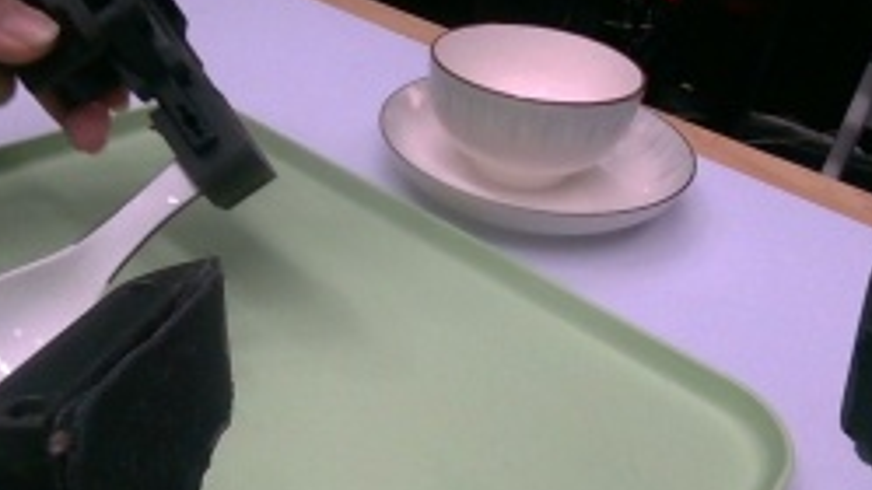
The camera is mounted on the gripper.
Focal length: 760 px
Prompt: Which is the more faraway one, the saucer or the spoon?
[A] the saucer
[B] the spoon
Response: A

Prompt: Find the true width of the bowl.
[A] 21.7 cm
[B] 10.2 cm
Response: B

Prompt: how far away is the tray from the camera in this shot
[A] 18.5 cm
[B] 13.0 cm
[C] 26.2 cm
Response: C

Prompt: What's the depth to the bowl?
[A] 36.5 cm
[B] 56.1 cm
[C] 86.3 cm
Response: A

